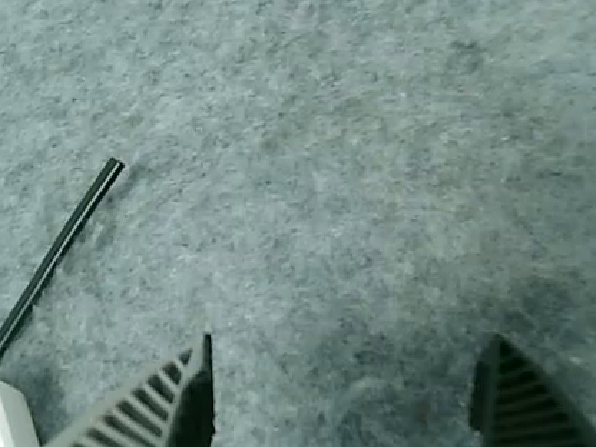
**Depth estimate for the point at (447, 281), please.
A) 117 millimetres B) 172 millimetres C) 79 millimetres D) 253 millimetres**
B

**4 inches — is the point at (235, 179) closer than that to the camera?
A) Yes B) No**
B

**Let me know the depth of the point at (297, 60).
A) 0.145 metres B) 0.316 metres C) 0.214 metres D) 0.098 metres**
C

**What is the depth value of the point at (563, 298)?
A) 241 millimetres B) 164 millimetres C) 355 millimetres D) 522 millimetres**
B

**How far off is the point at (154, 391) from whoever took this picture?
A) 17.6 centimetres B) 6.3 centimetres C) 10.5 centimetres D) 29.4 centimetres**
C

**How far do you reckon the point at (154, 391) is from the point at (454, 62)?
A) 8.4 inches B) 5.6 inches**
B

